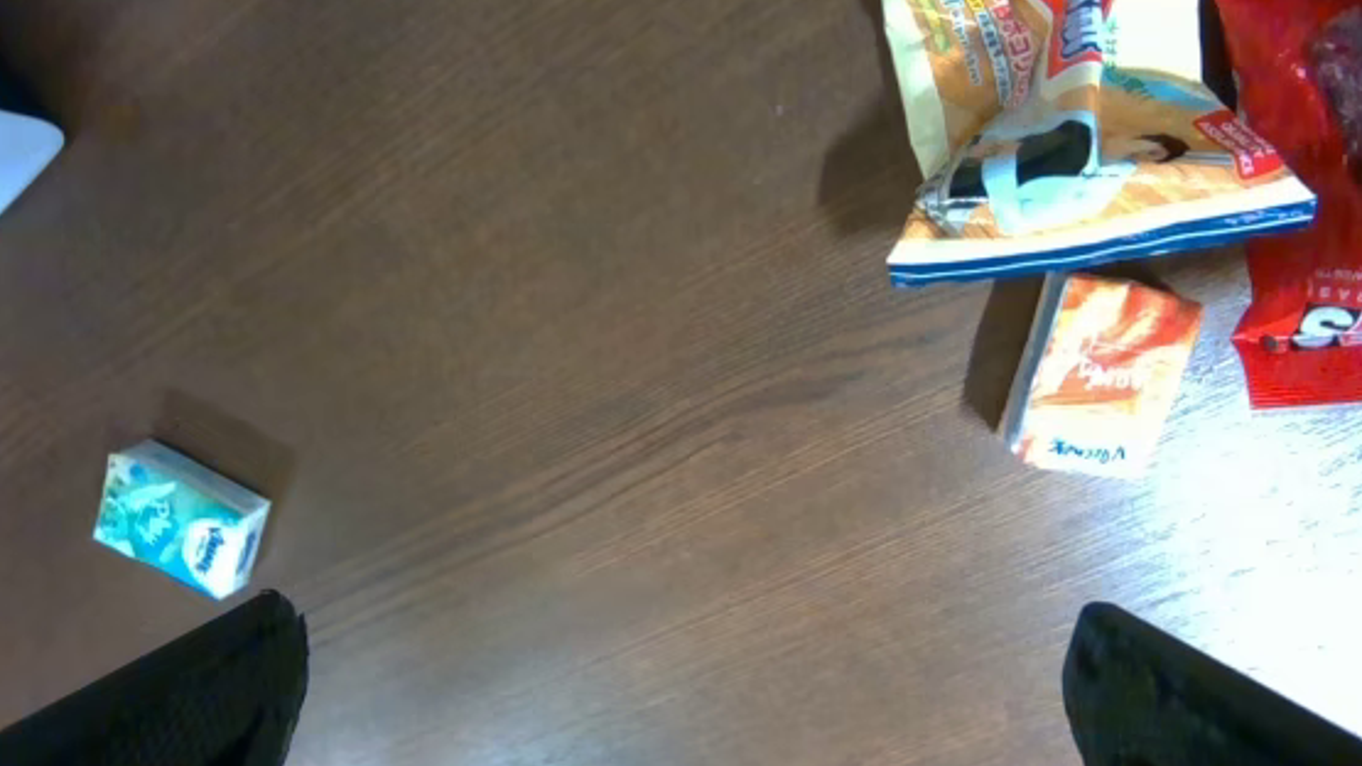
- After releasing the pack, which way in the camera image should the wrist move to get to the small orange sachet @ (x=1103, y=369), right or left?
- right
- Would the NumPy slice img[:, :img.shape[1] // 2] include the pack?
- yes
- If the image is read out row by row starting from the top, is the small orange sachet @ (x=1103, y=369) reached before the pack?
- yes
